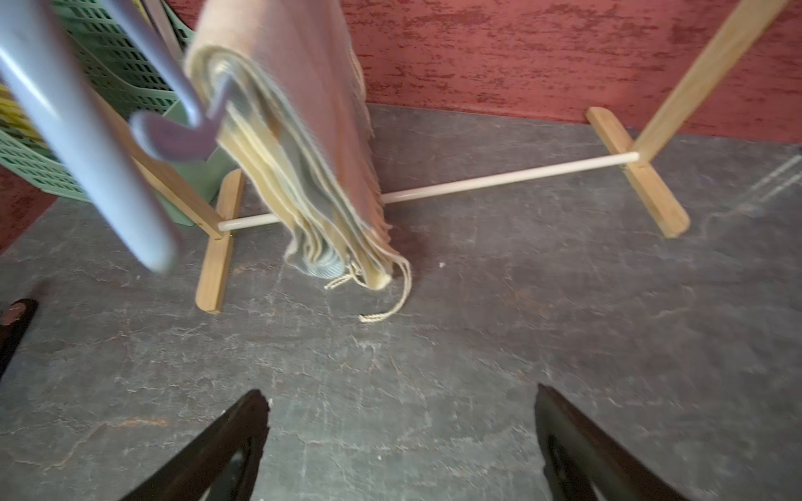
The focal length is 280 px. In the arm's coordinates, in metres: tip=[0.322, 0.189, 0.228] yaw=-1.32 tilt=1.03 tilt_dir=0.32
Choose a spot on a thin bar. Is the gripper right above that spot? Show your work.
Thin bar: at (589, 164)
Where the gripper would land: (420, 425)
Offset right in the image ≈ 0.242 m
Offset up in the image ≈ 0.289 m
Image right, in the arm's axes = (cos(yaw), sin(yaw)) = (cos(-1.32), sin(-1.32)) = (0.248, -0.969)
Image up, in the arm's axes = (-sin(yaw), cos(yaw)) = (0.969, 0.248)
Move = offset right × image right + offset up × image up = 0.242 × (0.248, -0.969) + 0.289 × (0.969, 0.248) = (0.340, -0.163) m
Goal = tip + move = (0.322, 0.189) + (0.340, -0.163) = (0.662, 0.026) m
Length of the move = √(0.340² + (-0.163)²) = 0.377 m
Lined up (within 0.02 m)? 0.377 ≥ 0.02, so no
